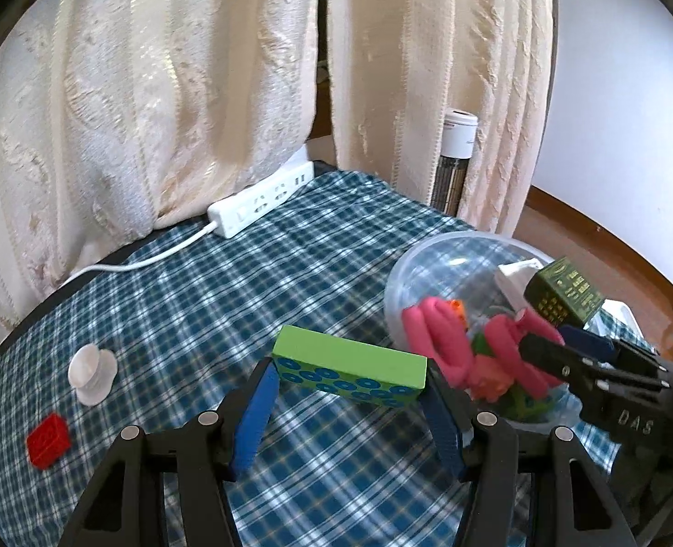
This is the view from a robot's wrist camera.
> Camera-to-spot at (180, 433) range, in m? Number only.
0.065
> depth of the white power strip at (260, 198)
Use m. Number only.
0.373
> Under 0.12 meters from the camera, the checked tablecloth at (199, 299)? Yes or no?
No.
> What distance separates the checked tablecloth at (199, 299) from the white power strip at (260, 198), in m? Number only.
0.169
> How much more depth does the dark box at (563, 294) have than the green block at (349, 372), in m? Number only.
0.080
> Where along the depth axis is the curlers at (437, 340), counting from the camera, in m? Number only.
0.173
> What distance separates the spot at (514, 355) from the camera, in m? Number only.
0.158
